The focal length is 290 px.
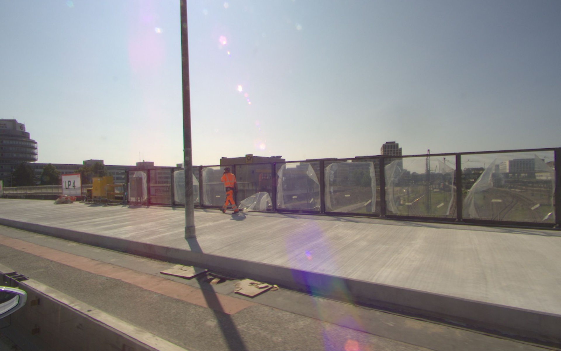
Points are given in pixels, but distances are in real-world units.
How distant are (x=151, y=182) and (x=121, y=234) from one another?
27.8 feet

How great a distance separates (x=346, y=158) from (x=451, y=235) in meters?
3.94

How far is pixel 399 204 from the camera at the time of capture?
8565mm

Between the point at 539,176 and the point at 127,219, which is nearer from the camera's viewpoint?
the point at 539,176

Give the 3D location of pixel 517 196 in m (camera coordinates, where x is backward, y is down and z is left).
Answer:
(-7.10, 0.39, -5.85)

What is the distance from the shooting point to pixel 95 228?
8.36m

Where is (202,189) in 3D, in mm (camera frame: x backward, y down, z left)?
(-12990, 377, 3558)

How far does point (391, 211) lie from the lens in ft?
28.2

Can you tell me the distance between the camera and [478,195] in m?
7.53

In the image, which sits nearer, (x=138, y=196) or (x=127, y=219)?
(x=127, y=219)

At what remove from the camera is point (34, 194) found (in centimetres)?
2683

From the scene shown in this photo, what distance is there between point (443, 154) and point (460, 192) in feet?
3.50

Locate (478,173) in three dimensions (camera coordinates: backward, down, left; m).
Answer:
(-7.53, -0.19, -5.18)

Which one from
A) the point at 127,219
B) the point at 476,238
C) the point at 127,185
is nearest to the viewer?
the point at 476,238

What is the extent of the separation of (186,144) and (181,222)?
127 inches

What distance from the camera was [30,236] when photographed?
28.5 feet

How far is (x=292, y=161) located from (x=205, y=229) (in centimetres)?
419

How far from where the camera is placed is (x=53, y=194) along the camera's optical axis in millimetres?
24354

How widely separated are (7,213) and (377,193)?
15.9m

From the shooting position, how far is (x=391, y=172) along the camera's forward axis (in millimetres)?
8607

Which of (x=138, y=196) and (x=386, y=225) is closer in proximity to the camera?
(x=386, y=225)

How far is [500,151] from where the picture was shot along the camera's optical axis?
727cm

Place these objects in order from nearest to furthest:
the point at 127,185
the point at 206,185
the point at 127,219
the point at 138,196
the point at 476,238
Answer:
the point at 476,238, the point at 127,219, the point at 206,185, the point at 138,196, the point at 127,185
